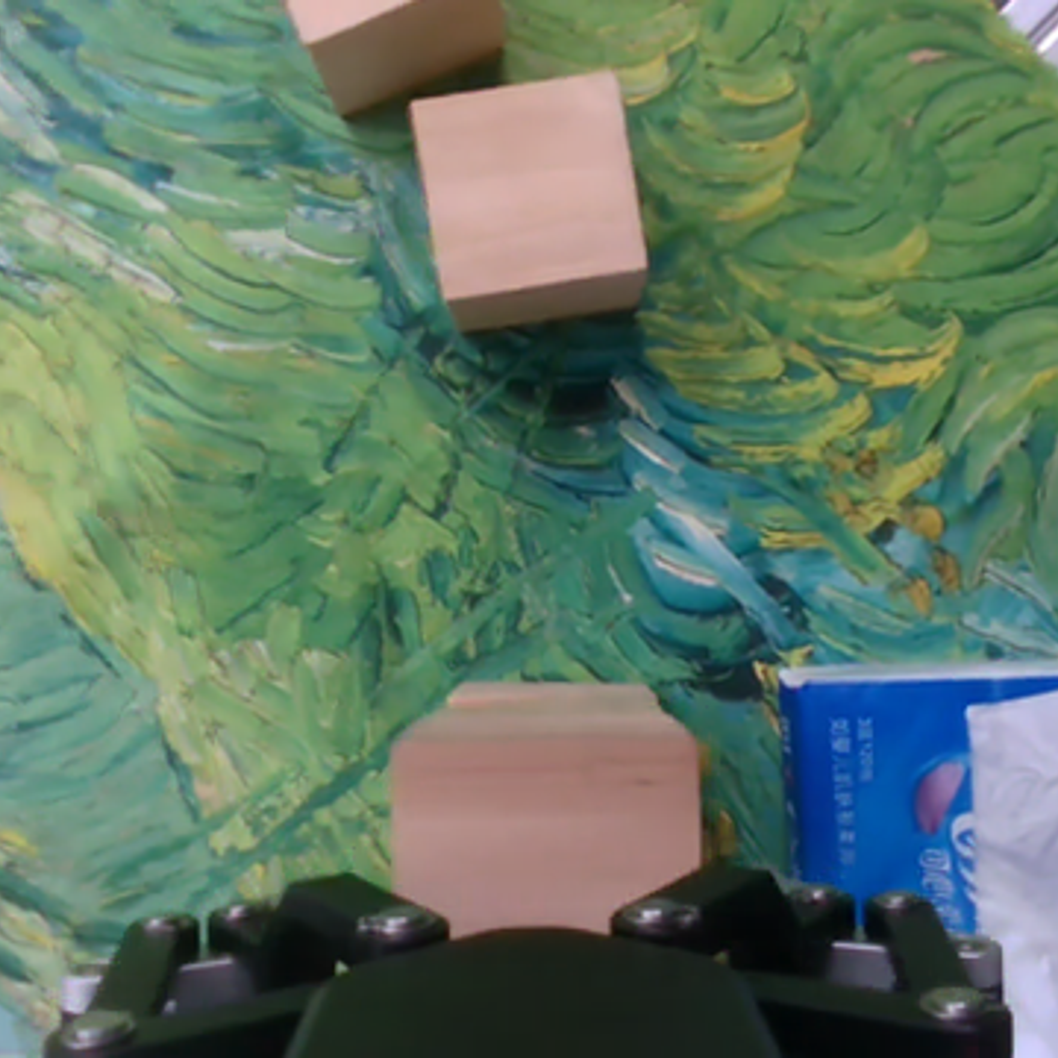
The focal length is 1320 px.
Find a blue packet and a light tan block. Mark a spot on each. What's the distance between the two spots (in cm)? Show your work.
Blue packet: pixel (880, 792), depth ≈ 38.6 cm
Light tan block: pixel (527, 171), depth ≈ 38.3 cm
Difference across the image ≈ 20.7 cm
Depth difference = 38.6 - 38.3 = 0.3 cm
Straight-line distance = sqrt(difference across the image^2 + depth difference^2) = sqrt(20.7^2 + 0.3^2) = 20.7 cm
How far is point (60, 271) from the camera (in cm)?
43.8
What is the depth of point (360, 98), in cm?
43.1
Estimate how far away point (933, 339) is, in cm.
43.8
